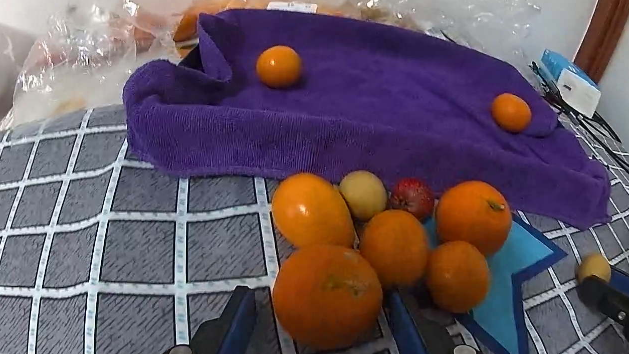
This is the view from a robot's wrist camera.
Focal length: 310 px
[request] Does nudging the smooth orange fruit at (326,293) on its left side, as the camera sees it, move it closer or farther, relative to the small orange at (456,277)?
[reply] closer
[request] Suppose the picture is mirrored left-to-right. Is the smooth orange fruit at (326,293) then to the left or right of the small orange at (456,277)?
[reply] right
